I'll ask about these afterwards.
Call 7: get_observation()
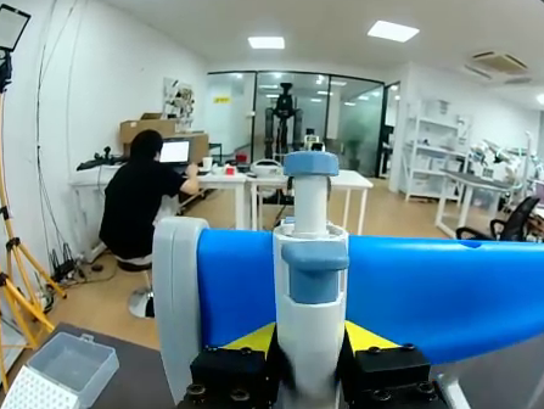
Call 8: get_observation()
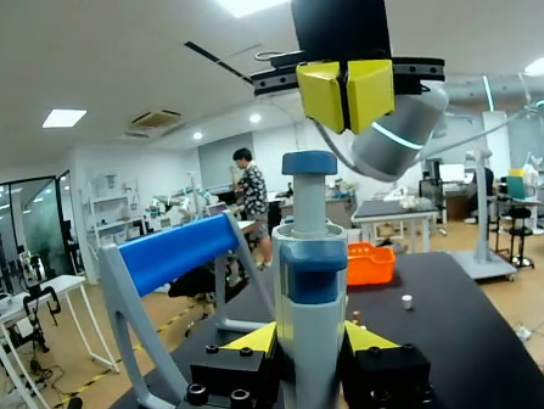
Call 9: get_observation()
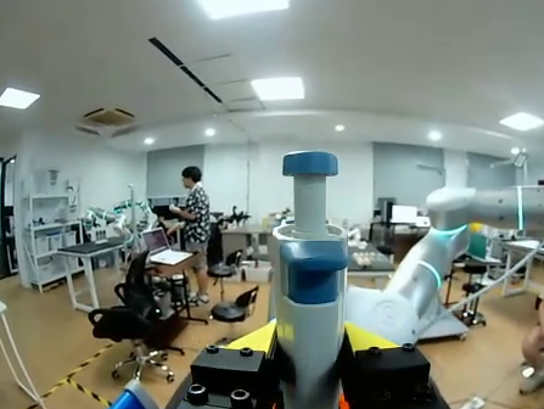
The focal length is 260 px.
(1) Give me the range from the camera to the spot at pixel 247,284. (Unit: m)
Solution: 3.62 metres
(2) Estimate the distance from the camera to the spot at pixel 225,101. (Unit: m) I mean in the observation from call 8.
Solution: 3.99 metres
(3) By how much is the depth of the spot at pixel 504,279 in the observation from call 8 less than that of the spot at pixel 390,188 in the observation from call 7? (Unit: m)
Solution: 2.92 metres
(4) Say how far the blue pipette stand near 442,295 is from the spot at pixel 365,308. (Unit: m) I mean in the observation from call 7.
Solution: 0.04 metres
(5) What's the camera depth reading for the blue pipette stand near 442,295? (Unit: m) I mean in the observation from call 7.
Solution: 0.10 metres
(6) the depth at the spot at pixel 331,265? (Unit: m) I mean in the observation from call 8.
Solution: 0.08 metres
